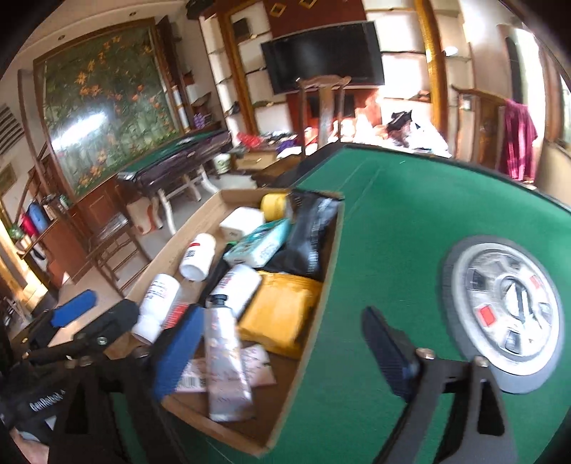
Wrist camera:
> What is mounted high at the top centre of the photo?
It's a black flat-screen TV or monitor.
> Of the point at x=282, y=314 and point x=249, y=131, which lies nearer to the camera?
point at x=282, y=314
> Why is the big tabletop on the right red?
It isn't red; the tabletop on the right is green.
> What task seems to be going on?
Sorting or picking items from a cardboard box.
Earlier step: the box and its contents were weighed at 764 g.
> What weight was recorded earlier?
764 g.
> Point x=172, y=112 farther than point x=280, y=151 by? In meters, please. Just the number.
0.32
